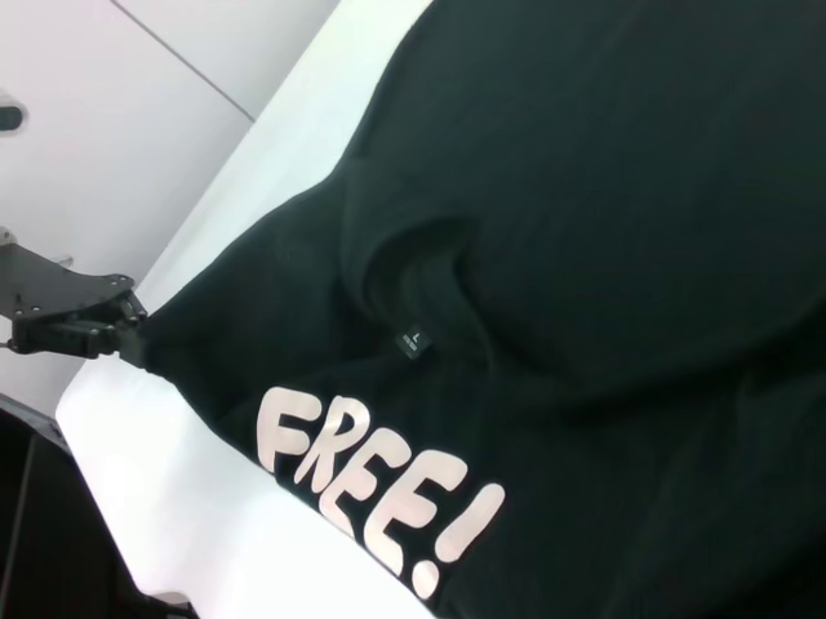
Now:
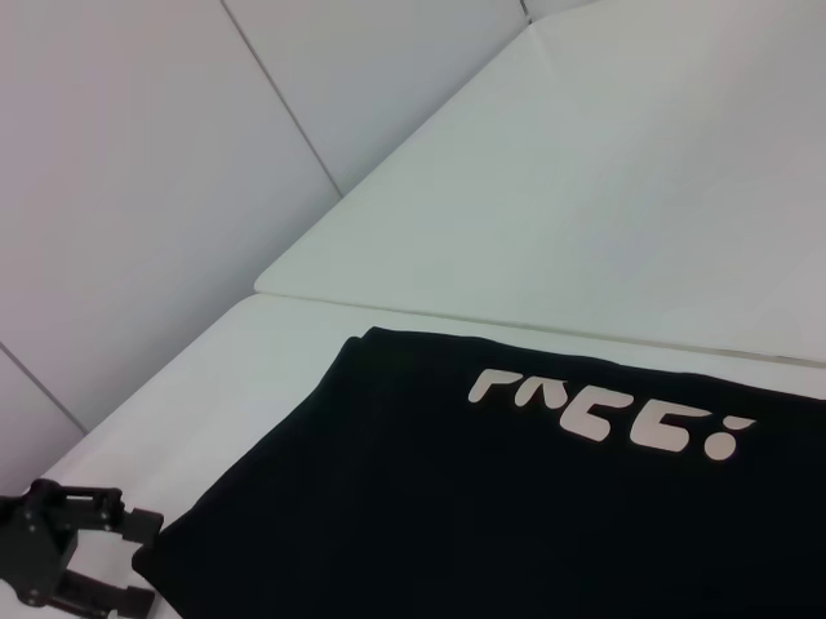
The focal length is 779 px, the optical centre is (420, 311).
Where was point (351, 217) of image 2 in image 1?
out of view
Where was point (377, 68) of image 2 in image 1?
out of view
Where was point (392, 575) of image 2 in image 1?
[539, 51]
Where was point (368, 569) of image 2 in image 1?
[517, 58]
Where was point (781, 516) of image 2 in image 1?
out of view
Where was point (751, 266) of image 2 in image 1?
out of view
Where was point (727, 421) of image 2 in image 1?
out of view
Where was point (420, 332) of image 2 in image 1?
out of view
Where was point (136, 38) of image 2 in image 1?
out of view
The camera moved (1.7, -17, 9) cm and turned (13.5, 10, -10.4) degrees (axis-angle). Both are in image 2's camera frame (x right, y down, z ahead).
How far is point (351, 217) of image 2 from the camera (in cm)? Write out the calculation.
Match in image 1: out of view, so can't triangulate
Depth by eye ~ 84.2 cm
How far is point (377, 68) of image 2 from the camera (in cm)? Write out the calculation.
Match in image 1: out of view, so can't triangulate
Depth by eye ~ 92.7 cm
